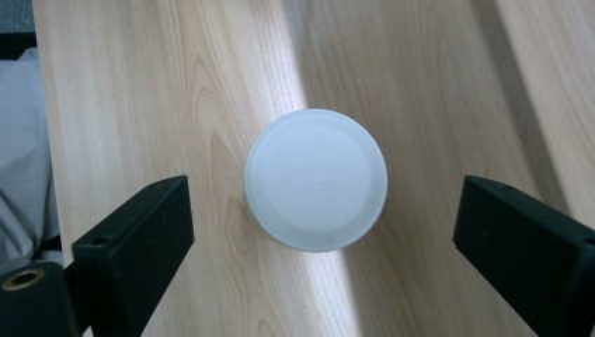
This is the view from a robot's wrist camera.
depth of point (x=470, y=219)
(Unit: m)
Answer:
That's 0.088 m.
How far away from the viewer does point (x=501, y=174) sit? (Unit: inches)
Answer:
It's 11.0 in away.
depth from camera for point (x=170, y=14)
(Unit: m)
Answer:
0.291 m.
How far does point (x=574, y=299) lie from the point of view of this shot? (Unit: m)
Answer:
Looks like 0.061 m.
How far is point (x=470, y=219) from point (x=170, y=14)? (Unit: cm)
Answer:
roughly 31.1 cm
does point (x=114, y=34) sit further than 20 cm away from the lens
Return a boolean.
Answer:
true
